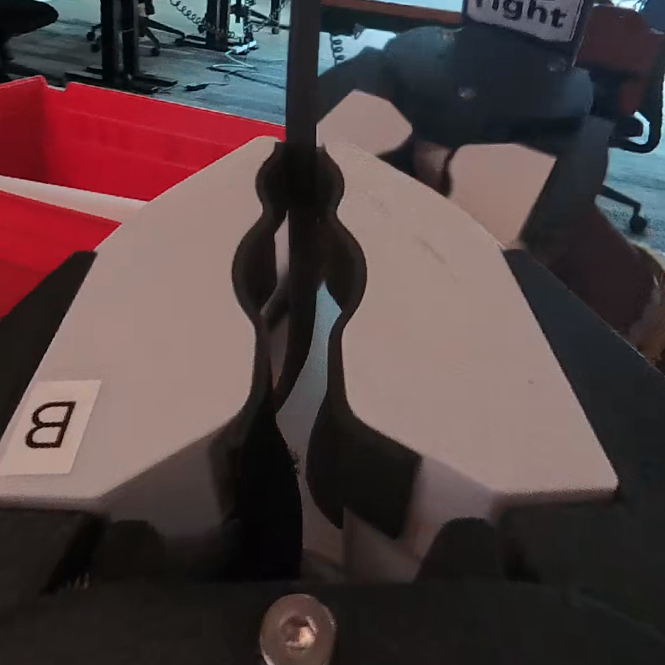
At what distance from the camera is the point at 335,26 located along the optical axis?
1.82m

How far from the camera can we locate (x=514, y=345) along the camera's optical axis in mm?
82

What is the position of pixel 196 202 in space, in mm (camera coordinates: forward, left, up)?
(102, 22, 22)

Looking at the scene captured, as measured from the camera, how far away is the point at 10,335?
0.269 feet

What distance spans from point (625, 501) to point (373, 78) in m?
0.17

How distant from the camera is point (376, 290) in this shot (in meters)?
0.09

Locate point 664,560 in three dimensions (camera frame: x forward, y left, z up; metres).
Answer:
(0.065, -0.030, -0.019)

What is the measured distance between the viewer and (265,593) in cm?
5.8

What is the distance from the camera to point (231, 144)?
0.51m

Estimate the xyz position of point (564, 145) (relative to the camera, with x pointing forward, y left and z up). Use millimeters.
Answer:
(189, -70, 58)

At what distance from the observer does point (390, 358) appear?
80 mm

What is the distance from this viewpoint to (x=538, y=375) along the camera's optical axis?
79mm

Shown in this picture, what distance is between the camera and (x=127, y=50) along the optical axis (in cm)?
332.3
